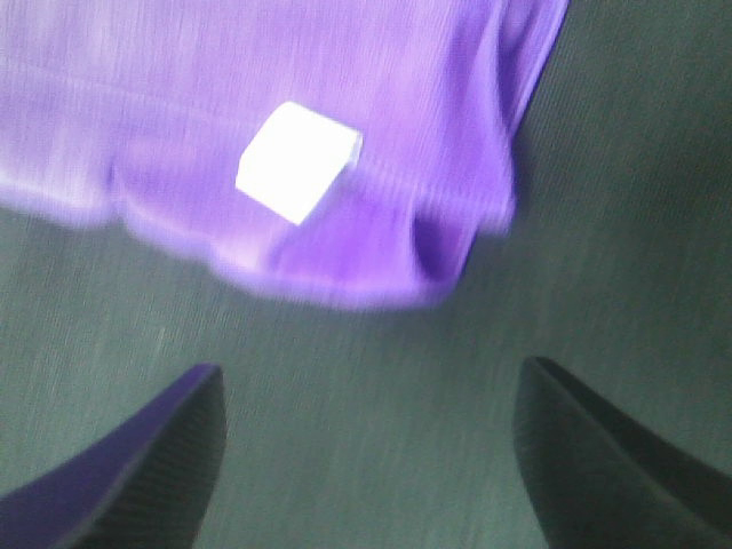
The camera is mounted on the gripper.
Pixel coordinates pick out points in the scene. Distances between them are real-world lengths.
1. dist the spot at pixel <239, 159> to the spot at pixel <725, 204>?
15.5 cm.
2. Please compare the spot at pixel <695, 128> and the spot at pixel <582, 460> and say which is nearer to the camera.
The spot at pixel <582, 460>.
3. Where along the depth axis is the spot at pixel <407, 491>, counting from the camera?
20.8 cm.
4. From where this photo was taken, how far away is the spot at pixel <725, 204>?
17.5 cm.
